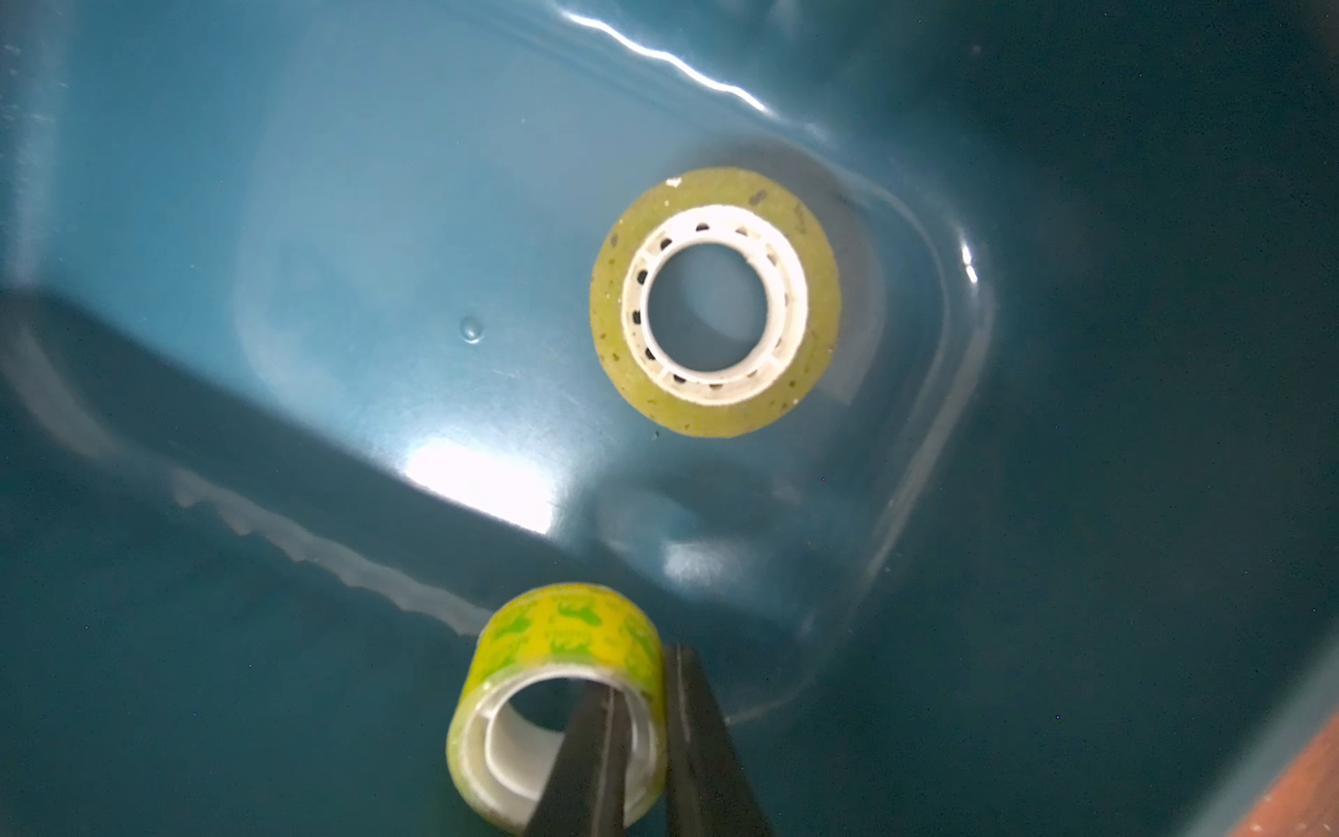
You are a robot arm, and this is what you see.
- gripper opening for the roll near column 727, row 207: 6.0 cm
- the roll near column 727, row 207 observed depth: 11.0 cm
